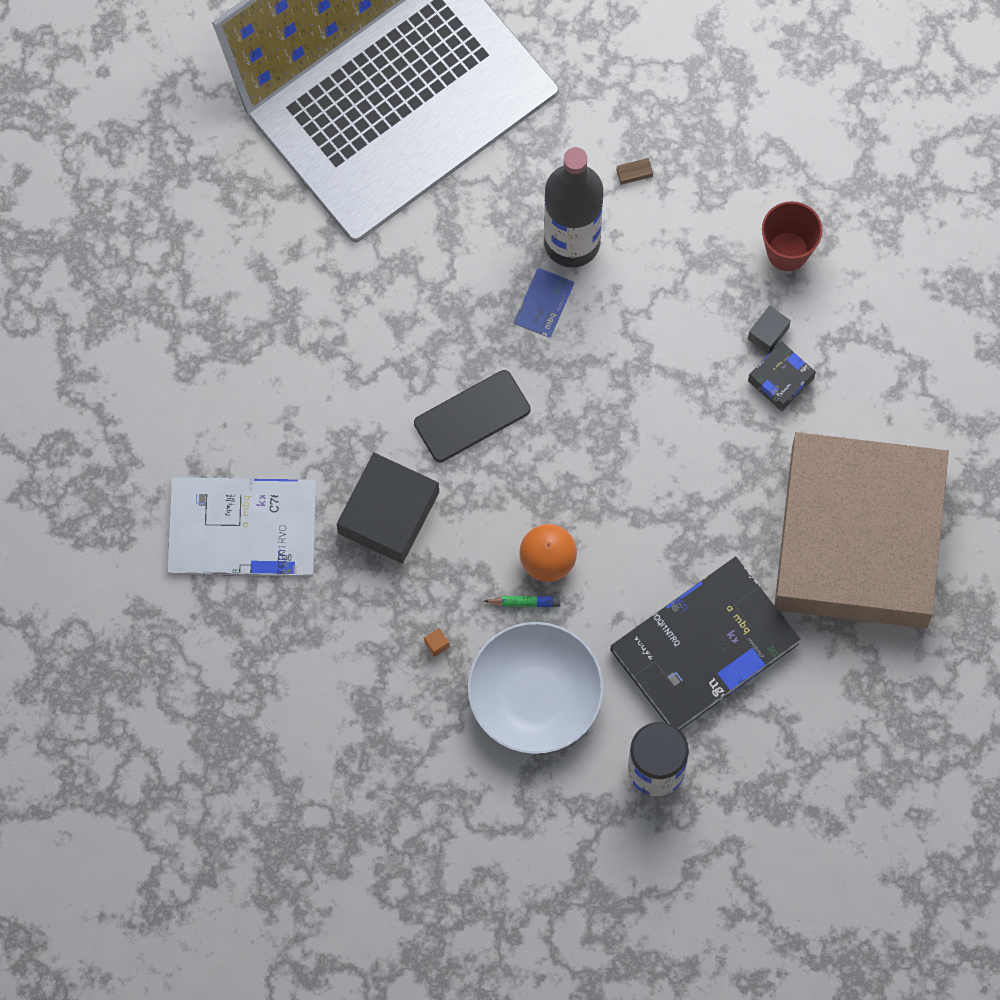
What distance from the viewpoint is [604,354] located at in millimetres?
5102

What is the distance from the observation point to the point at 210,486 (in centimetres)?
504.3

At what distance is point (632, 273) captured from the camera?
5.134m

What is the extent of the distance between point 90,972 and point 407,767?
0.480m

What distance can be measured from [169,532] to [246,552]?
0.107 m

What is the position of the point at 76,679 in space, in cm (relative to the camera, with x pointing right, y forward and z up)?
(-54.8, 497.9, -23.2)

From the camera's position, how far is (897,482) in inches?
195.92

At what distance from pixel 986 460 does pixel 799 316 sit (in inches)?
12.36

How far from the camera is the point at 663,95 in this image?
5.206 meters

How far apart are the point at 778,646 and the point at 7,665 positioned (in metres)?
0.998

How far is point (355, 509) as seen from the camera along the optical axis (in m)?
4.992

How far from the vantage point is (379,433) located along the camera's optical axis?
5072mm

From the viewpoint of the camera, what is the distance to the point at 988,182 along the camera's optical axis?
16.958 ft

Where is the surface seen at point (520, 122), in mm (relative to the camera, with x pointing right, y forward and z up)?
(28, 5191, 510)
